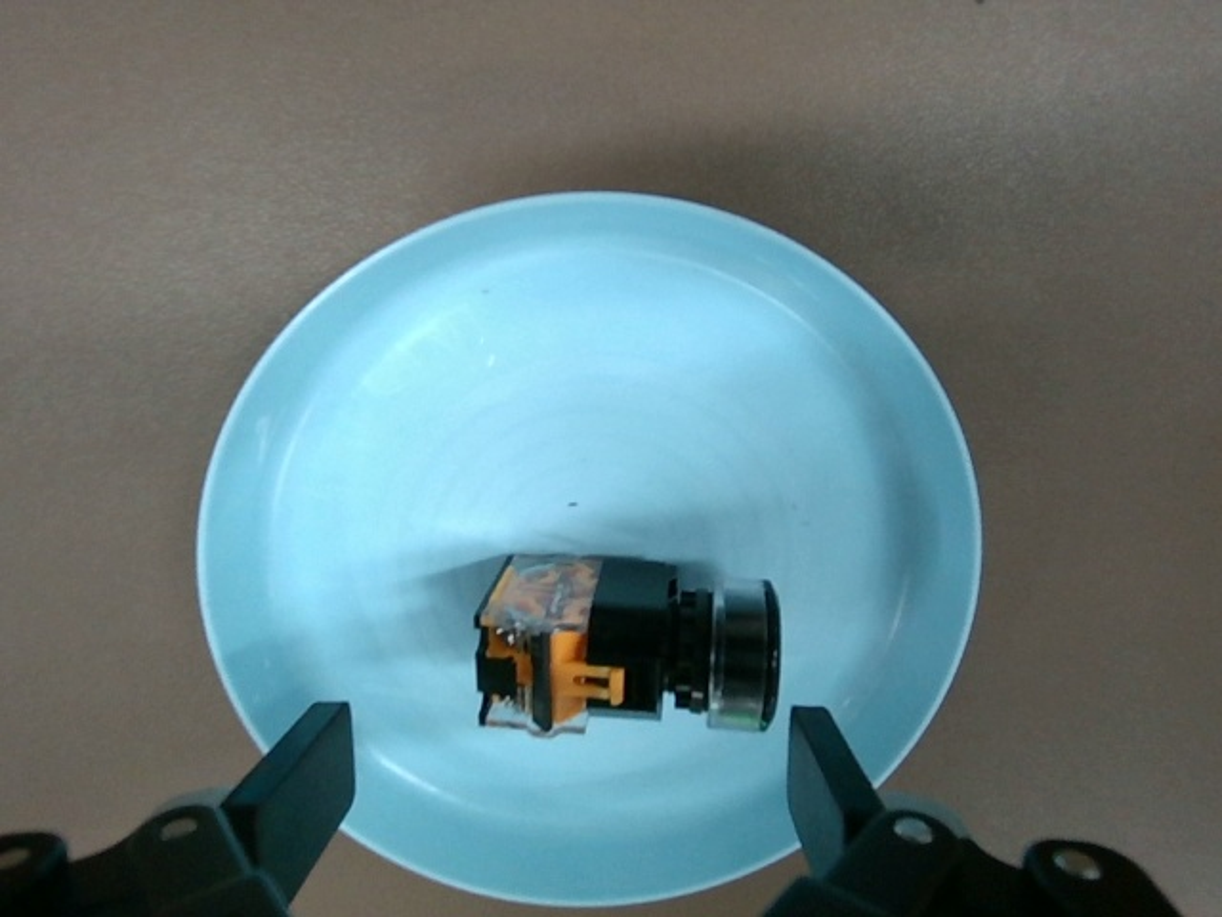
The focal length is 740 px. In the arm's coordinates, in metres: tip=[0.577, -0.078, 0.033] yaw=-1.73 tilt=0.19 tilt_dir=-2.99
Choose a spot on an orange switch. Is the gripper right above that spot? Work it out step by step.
Orange switch: pixel (632, 648)
Where the gripper would land: (570, 738)
Offset right in the picture ≈ 0.014 m
Offset up in the picture ≈ 0.024 m
Picture right, in the arm's axes = (cos(yaw), sin(yaw)) = (cos(-1.73), sin(-1.73)) = (-0.159, -0.987)
Picture up, in the arm's axes = (-sin(yaw), cos(yaw)) = (0.987, -0.159)
Move = offset right · picture right + offset up · picture up = 0.014 · (-0.159, -0.987) + 0.024 · (0.987, -0.159) = (0.021, -0.018) m
Goal = tip + move = (0.577, -0.078) + (0.021, -0.018) = (0.598, -0.096) m
Distance to move = √(0.021² + (-0.018)²) = 0.028 m
Lined up (within 0.02 m)? 0.028 ≥ 0.02, so no
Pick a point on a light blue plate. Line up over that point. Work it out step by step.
Light blue plate: pixel (573, 365)
Where the gripper would land: (570, 738)
Offset right in the picture ≈ 0.004 m
Offset up in the picture ≈ 0.081 m
Picture right, in the arm's axes = (cos(yaw), sin(yaw)) = (cos(-1.73), sin(-1.73)) = (-0.159, -0.987)
Picture up, in the arm's axes = (-sin(yaw), cos(yaw)) = (0.987, -0.159)
Move = offset right · picture right + offset up · picture up = 0.004 · (-0.159, -0.987) + 0.081 · (0.987, -0.159) = (0.079, -0.017) m
Goal = tip + move = (0.577, -0.078) + (0.079, -0.017) = (0.656, -0.095) m
Distance to move = √(0.079² + (-0.017)²) = 0.081 m
Lined up before moving (within 0.02 m)? 0.081 ≥ 0.02, so no
